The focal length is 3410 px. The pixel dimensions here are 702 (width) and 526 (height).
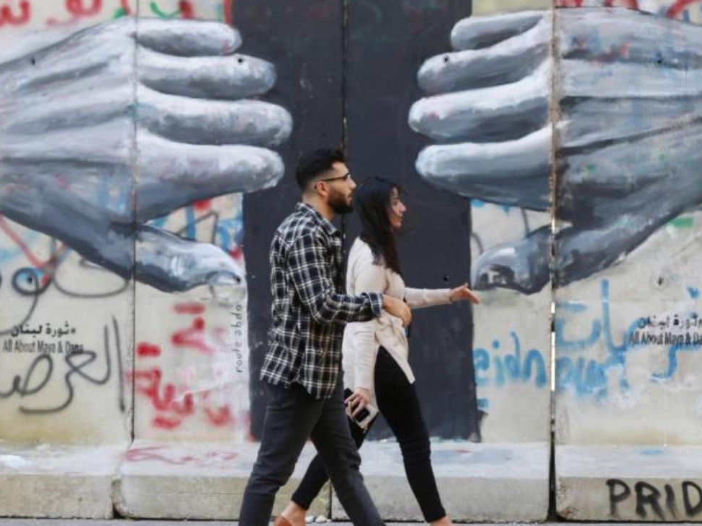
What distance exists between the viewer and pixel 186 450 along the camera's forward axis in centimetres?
1732

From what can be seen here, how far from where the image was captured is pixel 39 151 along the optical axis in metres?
17.7

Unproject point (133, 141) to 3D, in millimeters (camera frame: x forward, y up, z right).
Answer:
(17621, 629, -1123)

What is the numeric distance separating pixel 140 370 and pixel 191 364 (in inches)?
10.6

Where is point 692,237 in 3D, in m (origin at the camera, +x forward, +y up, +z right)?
(17.31, 0.13, 1.74)

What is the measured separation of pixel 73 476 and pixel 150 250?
5.17 feet

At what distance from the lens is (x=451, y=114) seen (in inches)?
686

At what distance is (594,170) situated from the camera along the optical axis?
1733 centimetres

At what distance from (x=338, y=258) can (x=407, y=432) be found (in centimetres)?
150

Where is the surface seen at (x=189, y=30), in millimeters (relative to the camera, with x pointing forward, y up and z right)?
(17571, 1198, -831)

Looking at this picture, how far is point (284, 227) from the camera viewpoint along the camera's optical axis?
1300 centimetres

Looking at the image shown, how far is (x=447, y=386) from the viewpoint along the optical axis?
57.3ft

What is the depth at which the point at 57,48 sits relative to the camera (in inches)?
697

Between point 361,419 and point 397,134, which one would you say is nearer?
point 361,419

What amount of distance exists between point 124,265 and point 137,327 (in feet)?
1.09

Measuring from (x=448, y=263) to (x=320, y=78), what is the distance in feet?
3.77

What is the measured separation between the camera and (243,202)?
1746cm

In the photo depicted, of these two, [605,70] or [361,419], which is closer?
[361,419]

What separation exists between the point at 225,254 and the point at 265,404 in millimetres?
797

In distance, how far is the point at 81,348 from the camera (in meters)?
17.7
